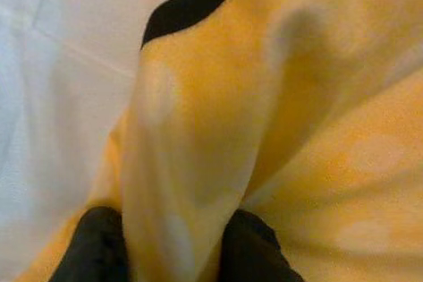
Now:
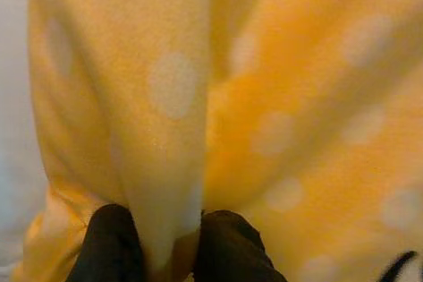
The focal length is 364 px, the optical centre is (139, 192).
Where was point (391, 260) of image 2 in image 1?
out of view
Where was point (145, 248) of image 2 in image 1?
moved
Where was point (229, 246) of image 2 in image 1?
on the gripper
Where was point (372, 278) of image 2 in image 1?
out of view
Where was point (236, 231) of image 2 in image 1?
on the gripper
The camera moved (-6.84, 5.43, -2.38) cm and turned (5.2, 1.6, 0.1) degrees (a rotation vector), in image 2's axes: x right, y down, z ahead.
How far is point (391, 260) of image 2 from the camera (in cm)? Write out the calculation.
Match in image 1: out of view, so can't triangulate
Estimated depth ≈ 10.0 cm
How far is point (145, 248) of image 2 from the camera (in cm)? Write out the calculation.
Match in image 1: it moved, so can't triangulate
Estimated depth ≈ 7.8 cm
